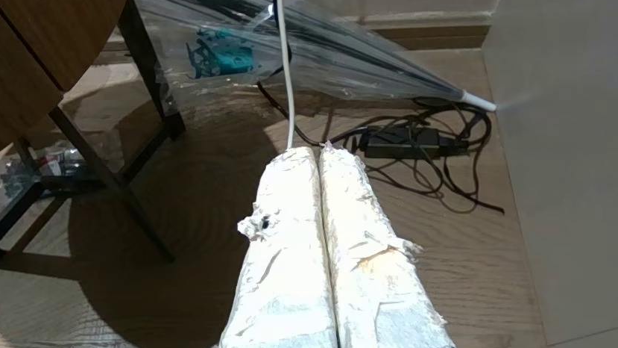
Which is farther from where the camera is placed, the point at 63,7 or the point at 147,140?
the point at 147,140

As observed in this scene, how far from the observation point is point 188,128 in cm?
79.8

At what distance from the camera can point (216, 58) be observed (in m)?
0.691

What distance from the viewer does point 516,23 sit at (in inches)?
28.59

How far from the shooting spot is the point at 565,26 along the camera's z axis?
595mm

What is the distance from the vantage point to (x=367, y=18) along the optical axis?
826mm

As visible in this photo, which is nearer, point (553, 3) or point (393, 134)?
point (553, 3)

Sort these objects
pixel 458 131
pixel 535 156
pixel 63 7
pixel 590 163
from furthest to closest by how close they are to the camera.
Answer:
pixel 458 131 > pixel 535 156 > pixel 590 163 > pixel 63 7

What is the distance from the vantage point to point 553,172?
63.5 cm

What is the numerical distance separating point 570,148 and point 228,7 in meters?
0.492

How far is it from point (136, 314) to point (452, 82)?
25.21 inches

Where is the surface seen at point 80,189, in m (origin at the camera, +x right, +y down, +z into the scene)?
(-0.366, 0.024, 0.742)

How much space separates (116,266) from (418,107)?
54.8cm

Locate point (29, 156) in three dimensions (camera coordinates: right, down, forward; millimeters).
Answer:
(-446, -28, 733)

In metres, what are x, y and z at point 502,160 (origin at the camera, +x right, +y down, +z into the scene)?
(0.305, -0.020, 0.776)

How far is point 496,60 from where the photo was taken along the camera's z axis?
803 millimetres

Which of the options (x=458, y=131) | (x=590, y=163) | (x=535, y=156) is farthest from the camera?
(x=458, y=131)

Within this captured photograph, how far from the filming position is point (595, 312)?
0.553m

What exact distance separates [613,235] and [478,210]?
23.5cm

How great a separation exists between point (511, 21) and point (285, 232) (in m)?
0.763

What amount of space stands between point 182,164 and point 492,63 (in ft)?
1.779

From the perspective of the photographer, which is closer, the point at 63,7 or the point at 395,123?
the point at 63,7

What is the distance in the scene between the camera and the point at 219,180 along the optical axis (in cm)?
76.3
